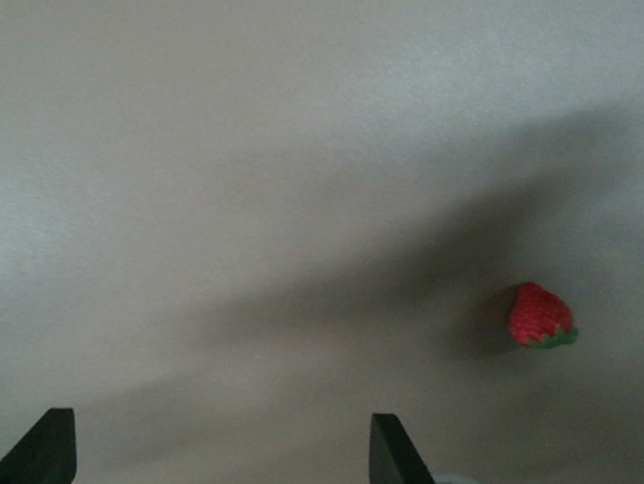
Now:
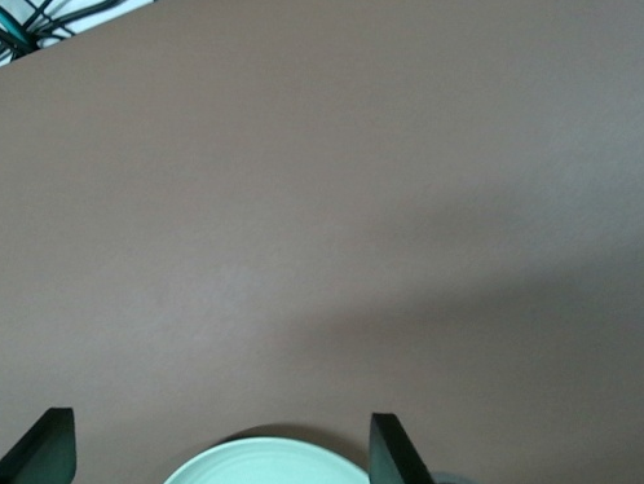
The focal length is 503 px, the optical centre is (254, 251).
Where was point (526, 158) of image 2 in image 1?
[27, 16]
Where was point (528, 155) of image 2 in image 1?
[28, 12]
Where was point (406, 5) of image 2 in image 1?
out of view
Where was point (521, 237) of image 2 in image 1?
[19, 124]
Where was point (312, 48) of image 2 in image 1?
out of view
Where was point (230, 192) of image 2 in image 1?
out of view
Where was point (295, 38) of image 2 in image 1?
out of view
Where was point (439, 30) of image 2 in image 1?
out of view
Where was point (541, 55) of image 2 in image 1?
out of view
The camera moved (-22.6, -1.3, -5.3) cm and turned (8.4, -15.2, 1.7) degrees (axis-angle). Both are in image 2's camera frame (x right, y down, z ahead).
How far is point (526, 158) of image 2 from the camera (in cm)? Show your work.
Same point in image 1: (27, 16)
Lens distortion: small
Without the rotation = (27, 16) rotated by (-8.4, 15.2, -1.7) degrees = (176, 119)
Disparity in x = 176 − 526 = -350 px
Pixels from centre = 176 − 254 = -78 px
Depth = (focal length × move right − pixels from centre × move ahead) ÷ disparity = (503 × (-22.6) − (-78) × (-5.3)) ÷ (-350) = (-11367.8 − 413.4) ÷ (-350) = -11781.2 ÷ (-350) = 33.7 cm
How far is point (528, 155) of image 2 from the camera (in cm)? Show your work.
Same point in image 1: (28, 12)
Lens distortion: small
Without the rotation = (28, 12) rotated by (-8.4, 15.2, -1.7) degrees = (177, 115)
Disparity in x = 177 − 528 = -351 px
Pixels from centre = 177 − 254 = -77 px
Depth = (focal length × move right − pixels from centre × move ahead) ÷ disparity = (503 × (-22.6) − (-77) × (-5.3)) ÷ (-351) = (-11367.8 − 408.1) ÷ (-351) = -11775.9 ÷ (-351) = 33.5 cm
